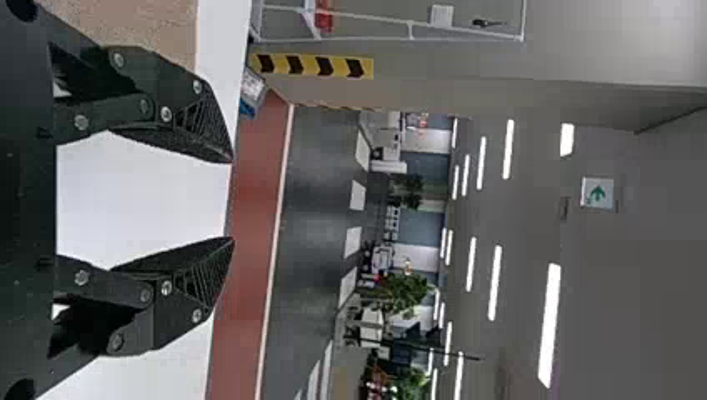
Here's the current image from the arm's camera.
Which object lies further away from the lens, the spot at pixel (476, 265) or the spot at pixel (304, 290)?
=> the spot at pixel (476, 265)
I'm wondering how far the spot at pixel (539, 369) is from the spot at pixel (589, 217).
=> approximately 1.8 metres
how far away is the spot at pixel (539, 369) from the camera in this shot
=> approximately 3.9 metres
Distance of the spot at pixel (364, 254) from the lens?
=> approximately 9.5 metres
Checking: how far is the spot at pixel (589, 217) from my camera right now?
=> approximately 3.2 metres
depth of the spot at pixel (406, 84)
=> approximately 2.2 metres
